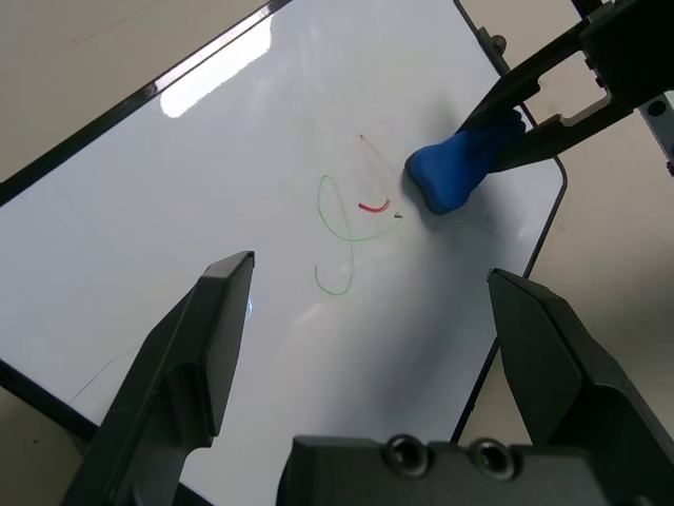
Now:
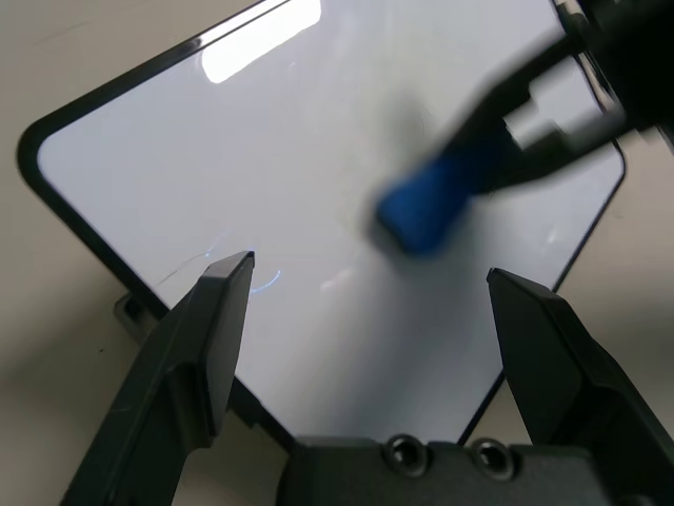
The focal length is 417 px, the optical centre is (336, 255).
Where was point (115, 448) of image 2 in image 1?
on the gripper
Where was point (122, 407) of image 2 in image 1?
on the gripper
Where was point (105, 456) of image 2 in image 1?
on the gripper
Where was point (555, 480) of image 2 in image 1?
on the gripper
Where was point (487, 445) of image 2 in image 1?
on the gripper
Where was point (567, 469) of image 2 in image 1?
on the gripper
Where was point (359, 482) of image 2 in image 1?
on the gripper
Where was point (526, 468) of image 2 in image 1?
on the gripper
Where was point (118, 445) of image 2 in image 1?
on the gripper
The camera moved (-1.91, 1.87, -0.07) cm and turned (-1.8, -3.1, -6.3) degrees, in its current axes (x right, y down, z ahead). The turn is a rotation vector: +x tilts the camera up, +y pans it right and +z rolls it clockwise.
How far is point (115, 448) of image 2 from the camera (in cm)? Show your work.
Match in image 1: it moves with the camera, so can't triangulate
Estimated depth ~ 6.1 cm
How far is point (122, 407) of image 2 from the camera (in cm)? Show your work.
Match in image 1: it moves with the camera, so can't triangulate
Estimated depth ~ 6.7 cm
